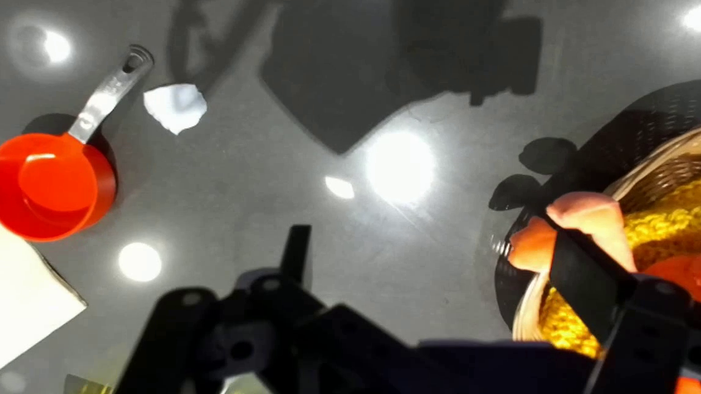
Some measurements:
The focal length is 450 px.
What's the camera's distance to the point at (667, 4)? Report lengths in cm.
Looks like 28.0 cm.
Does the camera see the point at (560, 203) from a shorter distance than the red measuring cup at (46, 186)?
Yes
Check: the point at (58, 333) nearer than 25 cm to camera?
No
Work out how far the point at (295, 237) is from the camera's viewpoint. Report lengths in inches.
Around 5.7 in.
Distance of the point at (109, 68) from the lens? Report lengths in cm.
32.2 cm or so.
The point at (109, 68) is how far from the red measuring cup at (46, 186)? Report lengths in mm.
Roughly 109 mm in a straight line.
